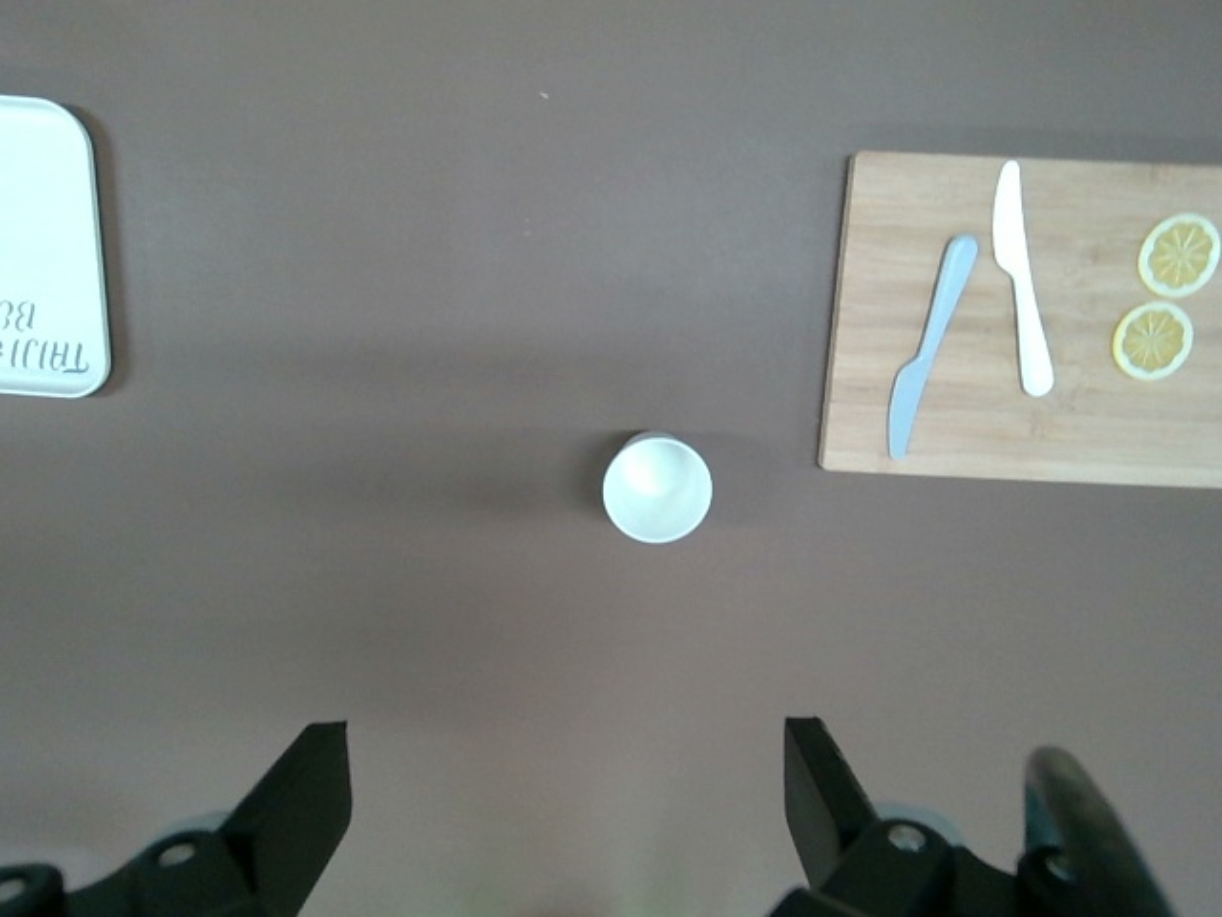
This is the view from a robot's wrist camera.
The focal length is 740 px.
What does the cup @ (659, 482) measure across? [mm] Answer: Around 77 millimetres, I'd say.
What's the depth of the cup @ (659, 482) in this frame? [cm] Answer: Maybe 55.2 centimetres.
